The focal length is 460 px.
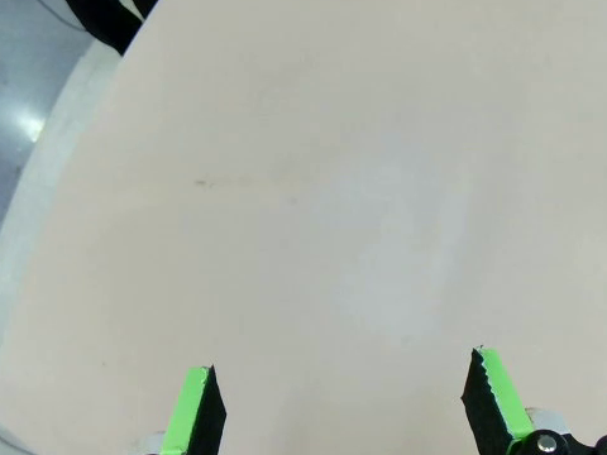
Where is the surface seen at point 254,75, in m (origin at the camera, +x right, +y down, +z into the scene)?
(-0.050, -0.156, 0.450)

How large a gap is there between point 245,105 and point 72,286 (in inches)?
10.02

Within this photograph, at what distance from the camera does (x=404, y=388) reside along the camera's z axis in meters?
0.347

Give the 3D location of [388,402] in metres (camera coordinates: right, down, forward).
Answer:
(0.068, 0.140, 0.346)

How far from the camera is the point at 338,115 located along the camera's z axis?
41.9 cm

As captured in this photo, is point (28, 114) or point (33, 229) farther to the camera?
point (28, 114)

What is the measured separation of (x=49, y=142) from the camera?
5.335 feet

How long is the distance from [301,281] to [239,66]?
0.234 meters

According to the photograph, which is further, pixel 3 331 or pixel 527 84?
pixel 3 331

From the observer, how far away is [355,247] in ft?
1.262

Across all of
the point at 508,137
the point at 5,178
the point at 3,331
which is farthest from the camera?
the point at 5,178

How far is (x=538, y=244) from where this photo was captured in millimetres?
355

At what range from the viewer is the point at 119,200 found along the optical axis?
0.443 m

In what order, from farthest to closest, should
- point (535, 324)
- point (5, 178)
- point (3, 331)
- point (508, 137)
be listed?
point (5, 178) > point (3, 331) > point (508, 137) > point (535, 324)

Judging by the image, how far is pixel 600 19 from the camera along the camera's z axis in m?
0.397

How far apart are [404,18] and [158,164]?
0.292 metres

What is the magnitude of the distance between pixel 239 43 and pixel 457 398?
0.407 m

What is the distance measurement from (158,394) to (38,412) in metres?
0.159

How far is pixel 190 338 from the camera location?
391 mm

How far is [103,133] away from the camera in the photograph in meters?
0.471

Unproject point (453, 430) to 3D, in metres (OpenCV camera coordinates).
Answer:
(0.120, 0.162, 0.330)

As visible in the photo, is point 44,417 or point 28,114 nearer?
point 44,417

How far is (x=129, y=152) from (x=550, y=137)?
0.417 metres
